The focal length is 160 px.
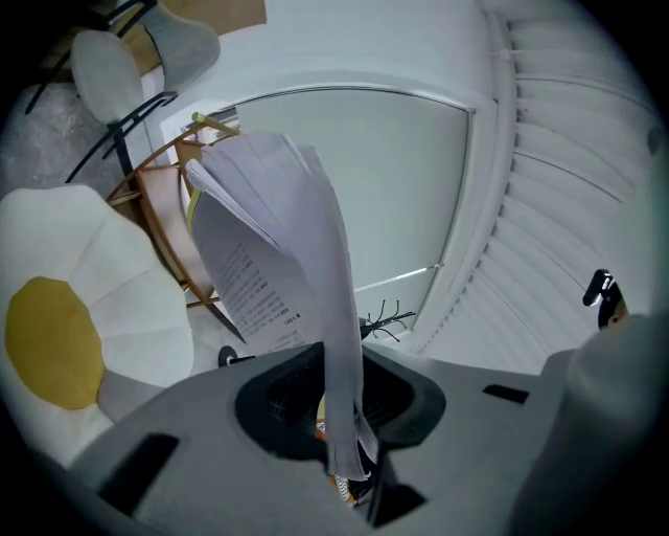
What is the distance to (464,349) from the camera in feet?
6.57

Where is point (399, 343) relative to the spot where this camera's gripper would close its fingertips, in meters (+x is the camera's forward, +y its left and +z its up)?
(2.805, -1.322, -1.527)

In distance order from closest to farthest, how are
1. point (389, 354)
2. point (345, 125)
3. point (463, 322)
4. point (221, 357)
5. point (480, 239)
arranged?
1. point (389, 354)
2. point (345, 125)
3. point (221, 357)
4. point (480, 239)
5. point (463, 322)

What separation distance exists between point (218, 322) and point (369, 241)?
161.7 centimetres

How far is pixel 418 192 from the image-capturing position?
1181 millimetres

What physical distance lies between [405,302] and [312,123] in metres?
2.34

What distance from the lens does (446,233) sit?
5.176 feet

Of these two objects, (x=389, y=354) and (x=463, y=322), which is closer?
(x=389, y=354)

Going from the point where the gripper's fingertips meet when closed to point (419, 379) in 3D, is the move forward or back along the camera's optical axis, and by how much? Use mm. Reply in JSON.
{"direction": "back", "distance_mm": 59}

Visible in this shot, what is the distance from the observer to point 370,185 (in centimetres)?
106.9

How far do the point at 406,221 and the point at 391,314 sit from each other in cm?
155.4

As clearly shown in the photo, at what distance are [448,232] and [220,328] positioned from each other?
2.63 m

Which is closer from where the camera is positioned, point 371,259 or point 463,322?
point 371,259

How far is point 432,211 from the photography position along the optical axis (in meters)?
1.34

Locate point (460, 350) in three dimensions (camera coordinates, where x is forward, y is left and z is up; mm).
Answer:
(2099, -2156, -1432)

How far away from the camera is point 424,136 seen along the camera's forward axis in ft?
2.93

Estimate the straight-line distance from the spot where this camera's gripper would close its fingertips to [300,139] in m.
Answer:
1.08

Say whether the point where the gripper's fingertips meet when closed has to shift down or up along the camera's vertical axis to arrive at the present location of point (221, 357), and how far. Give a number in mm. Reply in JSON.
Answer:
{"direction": "down", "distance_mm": 753}

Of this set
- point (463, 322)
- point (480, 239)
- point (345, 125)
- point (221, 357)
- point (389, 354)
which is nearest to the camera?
point (389, 354)

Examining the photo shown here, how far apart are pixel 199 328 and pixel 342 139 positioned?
174.3 centimetres

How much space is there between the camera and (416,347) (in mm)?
3176

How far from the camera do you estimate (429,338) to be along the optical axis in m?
2.92

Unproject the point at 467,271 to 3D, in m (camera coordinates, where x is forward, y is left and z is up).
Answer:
(1.672, -1.703, -0.060)

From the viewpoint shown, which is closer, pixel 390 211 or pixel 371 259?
pixel 390 211

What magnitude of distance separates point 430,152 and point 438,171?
0.636ft

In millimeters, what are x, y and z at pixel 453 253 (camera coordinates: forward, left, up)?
(1649, -1433, 160)

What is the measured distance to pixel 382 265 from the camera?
63.40 inches
